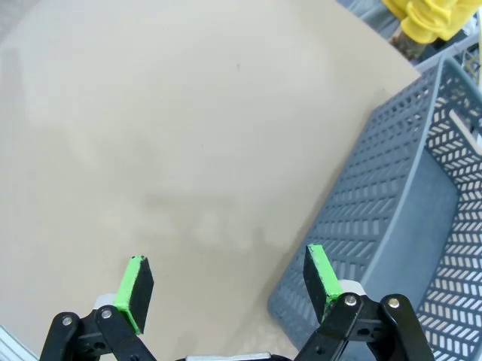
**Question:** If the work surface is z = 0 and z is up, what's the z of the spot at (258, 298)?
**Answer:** It's 0.0 centimetres up.

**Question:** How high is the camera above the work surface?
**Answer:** It's 25.5 centimetres up.

